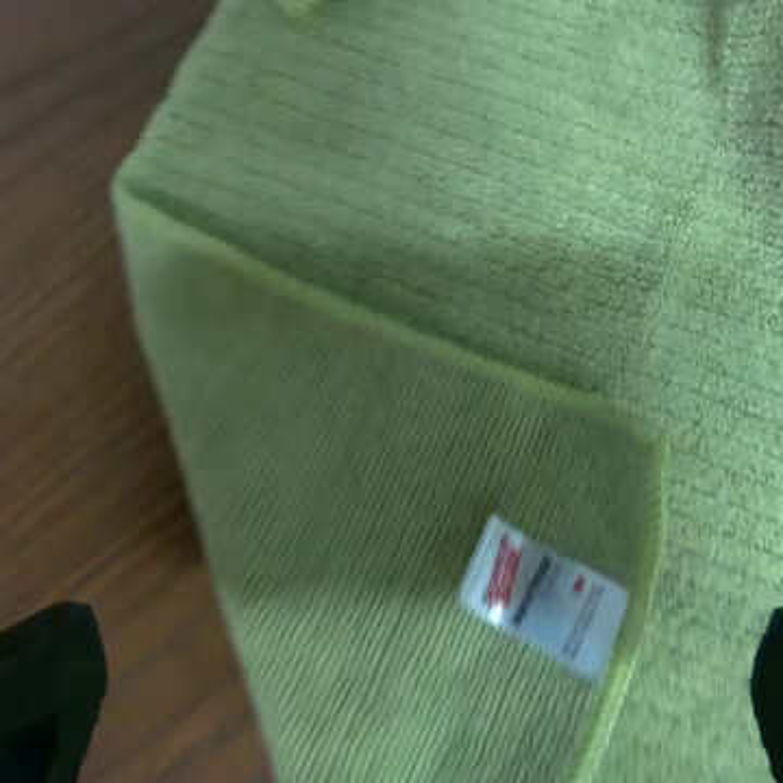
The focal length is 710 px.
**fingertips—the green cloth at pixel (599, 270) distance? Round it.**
12 centimetres

